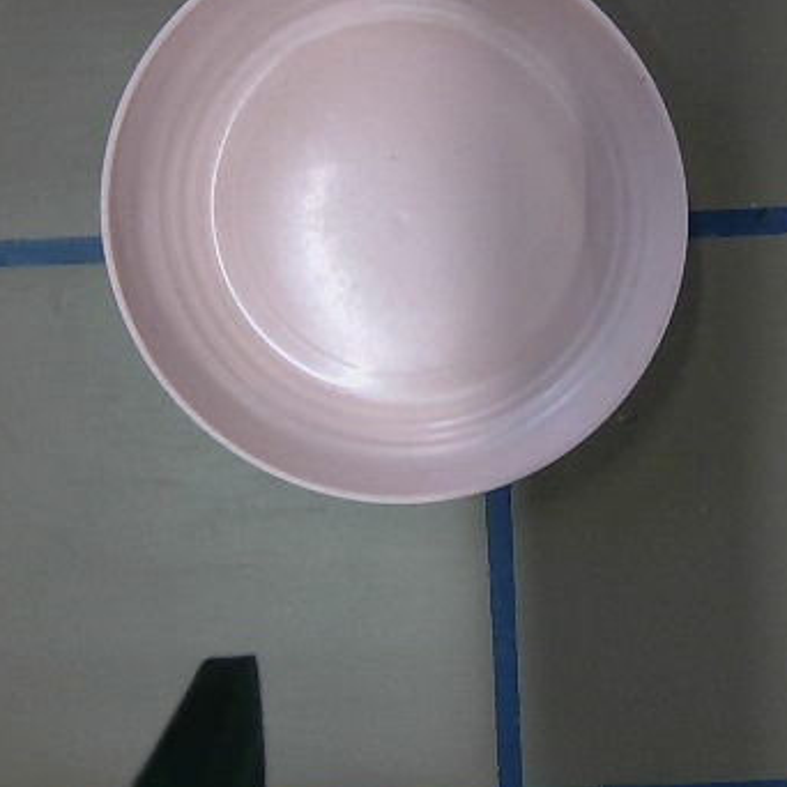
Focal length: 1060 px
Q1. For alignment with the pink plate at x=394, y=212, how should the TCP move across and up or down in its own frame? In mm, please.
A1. Move the gripper 49mm left and 62mm up.

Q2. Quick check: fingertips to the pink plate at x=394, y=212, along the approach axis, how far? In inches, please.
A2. 8.9in from the fingertips.

